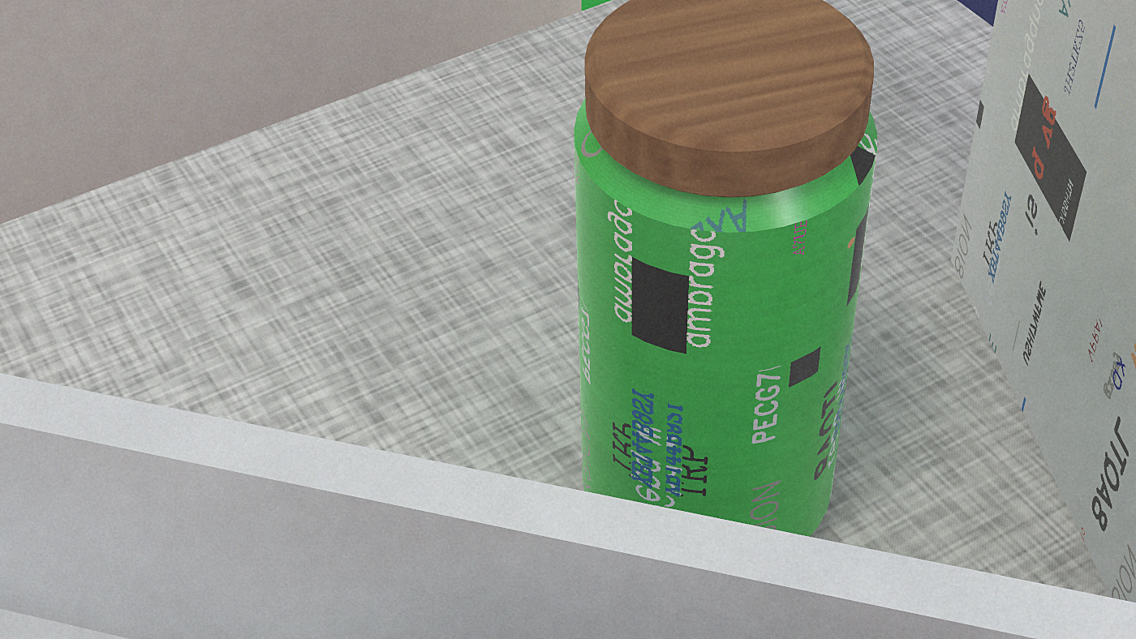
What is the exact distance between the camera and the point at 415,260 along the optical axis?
1.644 feet

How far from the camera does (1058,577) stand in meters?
0.42

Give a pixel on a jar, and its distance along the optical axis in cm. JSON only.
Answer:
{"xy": [720, 253], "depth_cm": 33.9}

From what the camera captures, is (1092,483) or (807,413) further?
(1092,483)

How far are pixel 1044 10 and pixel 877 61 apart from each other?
16.0cm

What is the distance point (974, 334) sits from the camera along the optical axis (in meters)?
0.47

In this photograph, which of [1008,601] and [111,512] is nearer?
[1008,601]

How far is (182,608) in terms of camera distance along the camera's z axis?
390 millimetres

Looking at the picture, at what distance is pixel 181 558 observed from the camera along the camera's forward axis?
0.38 metres

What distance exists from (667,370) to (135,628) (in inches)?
5.52

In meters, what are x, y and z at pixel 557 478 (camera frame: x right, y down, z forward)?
(-0.003, 0.040, 0.442)

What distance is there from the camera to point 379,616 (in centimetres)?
37.0

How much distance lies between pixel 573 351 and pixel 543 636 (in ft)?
0.42

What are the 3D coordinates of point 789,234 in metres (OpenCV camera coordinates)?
(0.043, -0.017, 0.338)

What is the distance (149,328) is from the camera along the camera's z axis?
1.587ft

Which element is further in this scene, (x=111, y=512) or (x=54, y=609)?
(x=54, y=609)

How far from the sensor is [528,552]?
33.9cm

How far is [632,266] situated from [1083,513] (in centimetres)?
14.4
